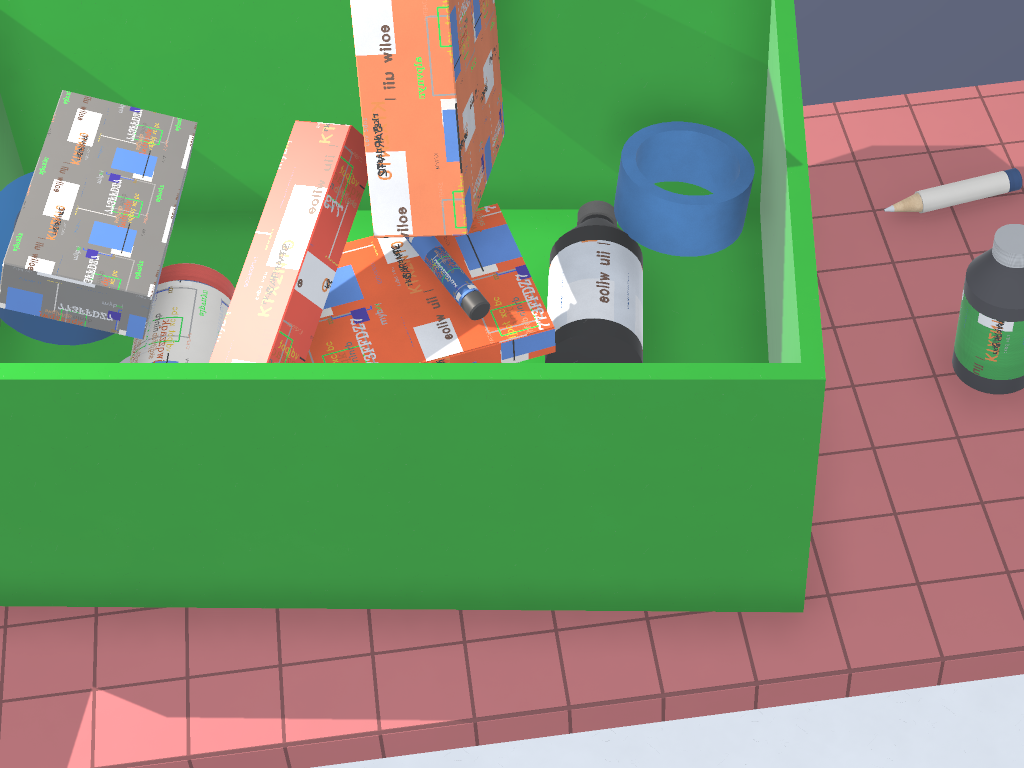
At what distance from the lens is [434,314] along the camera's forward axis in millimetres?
1294

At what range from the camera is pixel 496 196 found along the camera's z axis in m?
1.566

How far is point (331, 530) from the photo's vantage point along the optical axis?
126.0cm

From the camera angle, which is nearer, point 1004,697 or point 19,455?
point 19,455

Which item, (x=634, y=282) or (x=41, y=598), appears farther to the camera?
(x=634, y=282)

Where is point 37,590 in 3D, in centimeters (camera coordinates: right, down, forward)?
(-31.2, 13.6, 132.0)

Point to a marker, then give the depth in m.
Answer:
(451,276), 1.293 m

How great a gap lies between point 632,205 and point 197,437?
0.399 meters

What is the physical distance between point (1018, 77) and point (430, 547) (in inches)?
33.66

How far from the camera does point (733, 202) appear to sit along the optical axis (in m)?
1.429

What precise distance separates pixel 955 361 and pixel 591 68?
1.109 feet

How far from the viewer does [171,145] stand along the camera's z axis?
4.437 ft

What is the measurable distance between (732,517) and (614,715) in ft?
0.493

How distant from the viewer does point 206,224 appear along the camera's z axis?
158.0cm

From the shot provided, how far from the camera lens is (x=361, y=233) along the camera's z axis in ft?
5.133

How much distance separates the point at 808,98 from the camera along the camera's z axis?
1821 millimetres

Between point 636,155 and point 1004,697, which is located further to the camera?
point 1004,697

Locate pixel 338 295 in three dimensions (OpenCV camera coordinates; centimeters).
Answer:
(-11.3, -5.8, 130.8)
